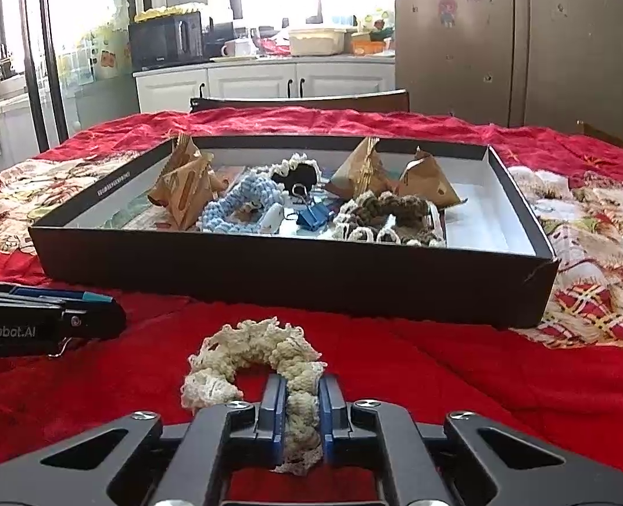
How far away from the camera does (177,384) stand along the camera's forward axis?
179 millimetres

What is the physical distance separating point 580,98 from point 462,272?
4.550 feet

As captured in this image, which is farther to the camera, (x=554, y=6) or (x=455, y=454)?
(x=554, y=6)

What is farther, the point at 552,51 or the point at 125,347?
the point at 552,51

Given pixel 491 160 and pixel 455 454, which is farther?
pixel 491 160

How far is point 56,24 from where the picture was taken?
62.53 inches

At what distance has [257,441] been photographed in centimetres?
8.6

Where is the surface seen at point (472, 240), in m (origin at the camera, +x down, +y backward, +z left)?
(-0.009, -0.282, -0.109)

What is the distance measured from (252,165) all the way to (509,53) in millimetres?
1196

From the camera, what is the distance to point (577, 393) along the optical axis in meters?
0.159

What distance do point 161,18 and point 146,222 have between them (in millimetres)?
2030

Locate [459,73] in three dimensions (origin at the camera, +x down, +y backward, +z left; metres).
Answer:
(-0.598, -1.291, -0.488)

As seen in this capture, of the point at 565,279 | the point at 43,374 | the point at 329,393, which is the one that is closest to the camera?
the point at 329,393

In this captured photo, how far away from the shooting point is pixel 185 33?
6.107ft

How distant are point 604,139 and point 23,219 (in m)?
0.861

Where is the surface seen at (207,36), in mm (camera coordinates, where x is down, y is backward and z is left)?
(-1076, -1914, 507)

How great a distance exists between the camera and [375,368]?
0.611 feet

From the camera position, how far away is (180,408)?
0.527 ft

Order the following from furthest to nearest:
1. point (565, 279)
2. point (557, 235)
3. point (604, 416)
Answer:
point (557, 235), point (565, 279), point (604, 416)

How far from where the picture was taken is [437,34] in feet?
4.103

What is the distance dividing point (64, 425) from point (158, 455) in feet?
0.371

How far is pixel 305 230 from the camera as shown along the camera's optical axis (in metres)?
0.299

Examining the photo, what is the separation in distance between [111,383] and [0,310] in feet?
0.230
